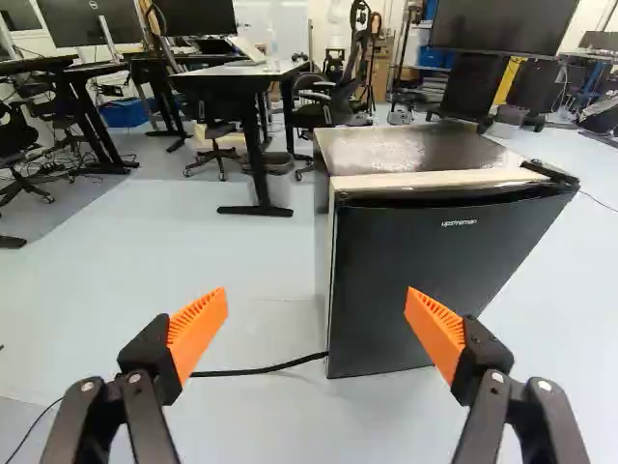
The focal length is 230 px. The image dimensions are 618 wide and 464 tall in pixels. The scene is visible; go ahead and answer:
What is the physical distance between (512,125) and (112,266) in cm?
452.7

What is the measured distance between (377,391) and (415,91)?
4.550 m

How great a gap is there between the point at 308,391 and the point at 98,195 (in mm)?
2206

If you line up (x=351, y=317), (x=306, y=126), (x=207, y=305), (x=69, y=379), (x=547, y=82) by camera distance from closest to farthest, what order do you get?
(x=207, y=305), (x=351, y=317), (x=69, y=379), (x=306, y=126), (x=547, y=82)

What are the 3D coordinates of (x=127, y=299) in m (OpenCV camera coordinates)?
(-0.893, 0.275, 1.078)

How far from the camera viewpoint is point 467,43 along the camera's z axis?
2.751 meters

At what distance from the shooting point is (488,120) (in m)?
3.258

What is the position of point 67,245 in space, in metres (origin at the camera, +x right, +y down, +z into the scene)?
(-1.519, 0.026, 1.368)

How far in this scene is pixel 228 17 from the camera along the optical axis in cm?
170.1

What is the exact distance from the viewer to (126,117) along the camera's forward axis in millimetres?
3301

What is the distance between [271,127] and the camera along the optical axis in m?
3.303

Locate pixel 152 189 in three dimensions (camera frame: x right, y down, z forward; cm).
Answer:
(-137.0, -42.1, 190.2)

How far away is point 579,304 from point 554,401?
5.042 feet

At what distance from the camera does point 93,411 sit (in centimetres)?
9.1

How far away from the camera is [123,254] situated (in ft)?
4.294

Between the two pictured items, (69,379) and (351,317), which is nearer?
(351,317)

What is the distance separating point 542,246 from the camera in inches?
54.39

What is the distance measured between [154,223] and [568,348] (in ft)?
7.491

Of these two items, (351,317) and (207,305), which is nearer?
(207,305)

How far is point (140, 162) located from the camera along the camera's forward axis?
2.344 m

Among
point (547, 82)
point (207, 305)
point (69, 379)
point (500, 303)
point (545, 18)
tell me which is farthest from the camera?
point (547, 82)

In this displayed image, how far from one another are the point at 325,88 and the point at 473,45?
7.834ft

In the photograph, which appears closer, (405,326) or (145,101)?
(405,326)
